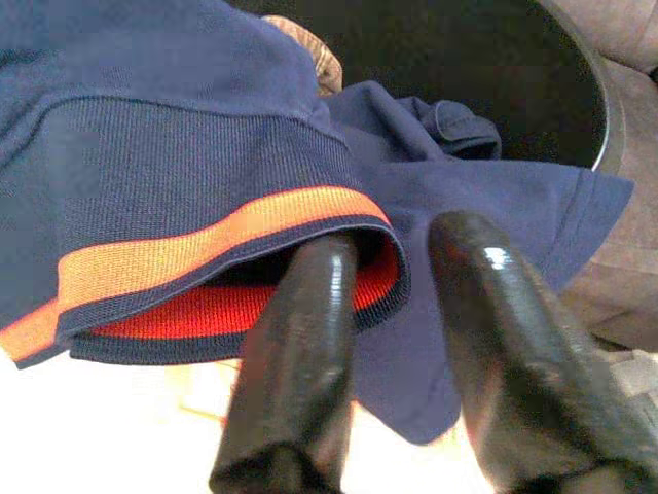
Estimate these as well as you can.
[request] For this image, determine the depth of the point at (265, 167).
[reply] Somewhere near 108 millimetres.
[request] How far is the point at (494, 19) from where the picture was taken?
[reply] Approximately 310 millimetres.
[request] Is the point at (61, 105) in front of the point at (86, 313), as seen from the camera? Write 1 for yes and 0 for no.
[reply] 0
